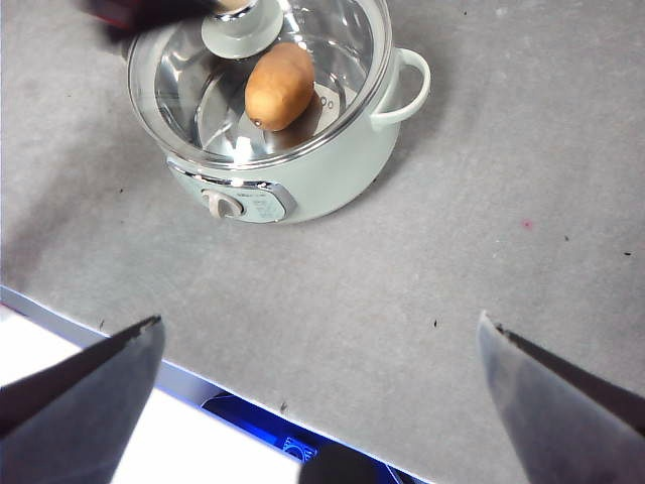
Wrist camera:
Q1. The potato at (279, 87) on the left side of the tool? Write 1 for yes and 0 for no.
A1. 1

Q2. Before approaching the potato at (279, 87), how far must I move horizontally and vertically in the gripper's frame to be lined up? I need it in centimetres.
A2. The gripper should go 4.6 cm left and 5.2 cm up.

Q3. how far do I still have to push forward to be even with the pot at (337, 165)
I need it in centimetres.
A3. Around 27.8 cm to go.

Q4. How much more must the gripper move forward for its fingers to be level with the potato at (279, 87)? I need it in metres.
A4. Around 0.331 m forward.

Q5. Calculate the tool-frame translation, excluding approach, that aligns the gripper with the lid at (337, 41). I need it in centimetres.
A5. The sideways and vertical offset from the gripper's axis to the lid at (337, 41) is 0.8 cm right and 9.4 cm up.

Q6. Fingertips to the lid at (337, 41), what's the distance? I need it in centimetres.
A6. 41.3 cm in a straight line.

